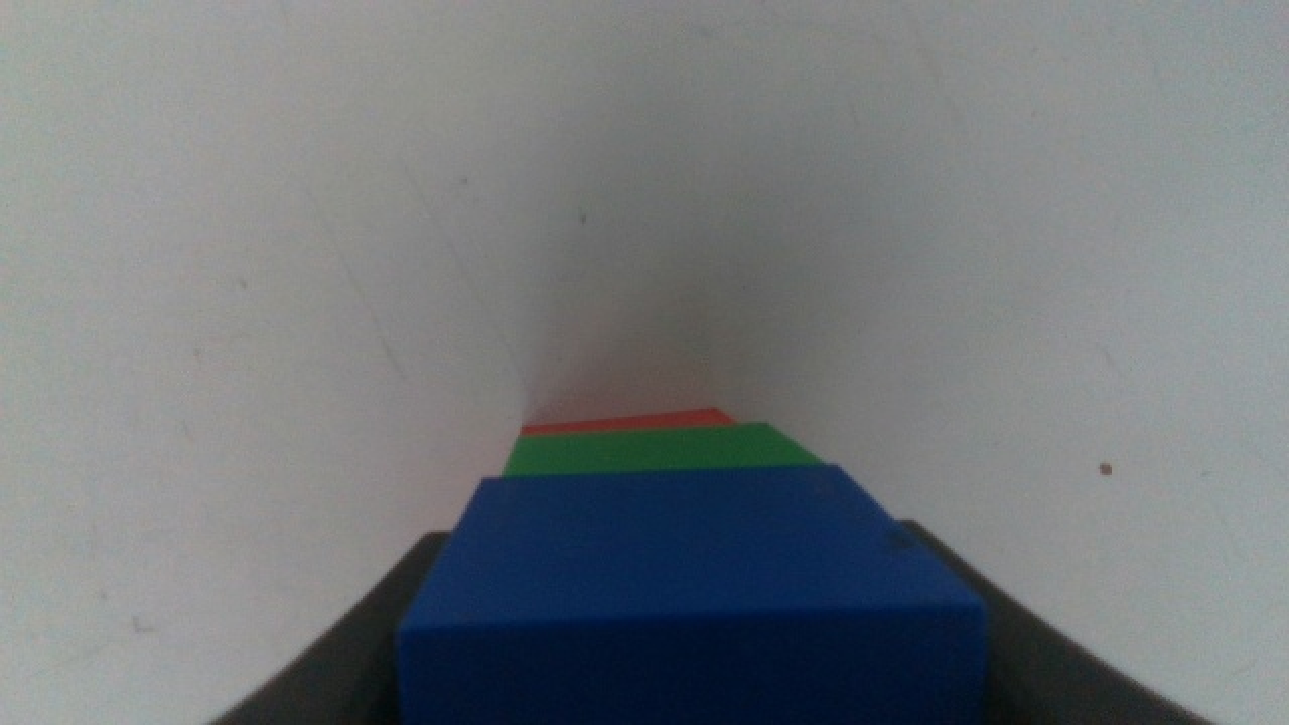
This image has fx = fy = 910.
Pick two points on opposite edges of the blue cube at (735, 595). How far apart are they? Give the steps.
Physical size: about 5.8 cm
Edges: (417, 595), (973, 595)
Apparent size = 973 - 417 = 556 px
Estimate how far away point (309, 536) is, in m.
0.221
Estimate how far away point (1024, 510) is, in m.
0.240
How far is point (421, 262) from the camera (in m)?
0.218
